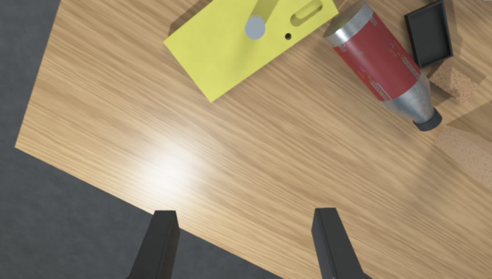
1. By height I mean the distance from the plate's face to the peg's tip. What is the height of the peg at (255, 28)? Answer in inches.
2.6
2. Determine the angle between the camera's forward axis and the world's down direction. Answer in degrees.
25
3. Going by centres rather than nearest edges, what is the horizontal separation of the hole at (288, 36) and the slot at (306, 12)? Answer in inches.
1.3
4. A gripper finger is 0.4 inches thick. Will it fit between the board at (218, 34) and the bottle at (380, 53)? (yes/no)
No.
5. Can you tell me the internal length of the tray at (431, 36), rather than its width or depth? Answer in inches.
2.6
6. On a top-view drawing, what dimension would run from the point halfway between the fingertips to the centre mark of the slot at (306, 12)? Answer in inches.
3.8
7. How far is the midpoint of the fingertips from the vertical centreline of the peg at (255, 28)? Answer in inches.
2.5
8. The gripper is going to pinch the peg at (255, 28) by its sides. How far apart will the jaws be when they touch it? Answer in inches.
0.8
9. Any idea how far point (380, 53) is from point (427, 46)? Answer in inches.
3.7
